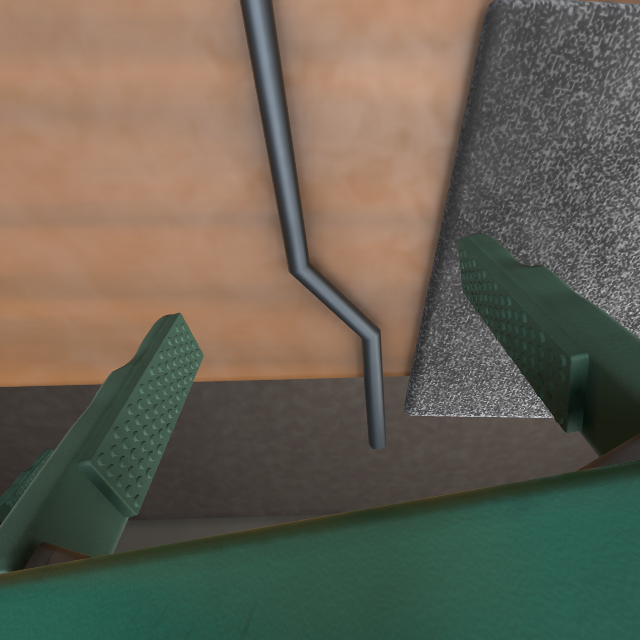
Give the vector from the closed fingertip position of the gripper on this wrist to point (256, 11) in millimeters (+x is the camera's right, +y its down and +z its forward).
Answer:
(-30, -140, 36)

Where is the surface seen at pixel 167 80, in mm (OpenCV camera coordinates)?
(-83, -131, 210)

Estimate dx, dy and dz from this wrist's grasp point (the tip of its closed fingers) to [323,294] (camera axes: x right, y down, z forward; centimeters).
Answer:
(0.2, -1.1, 11.5)

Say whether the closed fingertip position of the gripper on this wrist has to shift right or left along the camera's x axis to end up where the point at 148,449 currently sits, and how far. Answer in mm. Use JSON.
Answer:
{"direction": "left", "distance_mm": 49}

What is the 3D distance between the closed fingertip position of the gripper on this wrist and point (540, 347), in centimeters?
7.9

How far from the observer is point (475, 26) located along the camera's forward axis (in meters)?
0.200

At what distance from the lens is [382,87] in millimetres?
213

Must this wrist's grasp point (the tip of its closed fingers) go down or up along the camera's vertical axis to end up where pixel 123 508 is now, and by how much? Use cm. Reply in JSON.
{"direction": "down", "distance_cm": 5.4}

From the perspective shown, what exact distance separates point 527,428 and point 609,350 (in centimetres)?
156.7

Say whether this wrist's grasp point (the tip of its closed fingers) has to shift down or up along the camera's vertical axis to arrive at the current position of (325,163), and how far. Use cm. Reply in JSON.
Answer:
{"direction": "up", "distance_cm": 8.8}

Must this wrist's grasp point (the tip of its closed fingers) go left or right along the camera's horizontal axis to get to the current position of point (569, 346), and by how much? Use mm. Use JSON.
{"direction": "right", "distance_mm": 50}

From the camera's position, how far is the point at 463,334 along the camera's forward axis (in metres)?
0.283

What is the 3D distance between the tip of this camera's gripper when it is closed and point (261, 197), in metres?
0.125

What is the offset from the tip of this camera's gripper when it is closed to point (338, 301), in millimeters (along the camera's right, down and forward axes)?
(13, -6, 120)

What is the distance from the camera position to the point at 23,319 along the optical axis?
11.22 inches

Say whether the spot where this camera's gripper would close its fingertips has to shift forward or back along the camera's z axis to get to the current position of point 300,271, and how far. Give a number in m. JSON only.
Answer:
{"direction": "forward", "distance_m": 0.106}

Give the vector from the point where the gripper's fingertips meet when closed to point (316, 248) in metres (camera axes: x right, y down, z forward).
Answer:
(-0.002, -0.042, 0.115)

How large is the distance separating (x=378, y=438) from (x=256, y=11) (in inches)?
11.96

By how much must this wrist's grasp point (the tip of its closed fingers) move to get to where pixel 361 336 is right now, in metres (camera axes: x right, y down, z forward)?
(0.030, 0.019, 0.136)
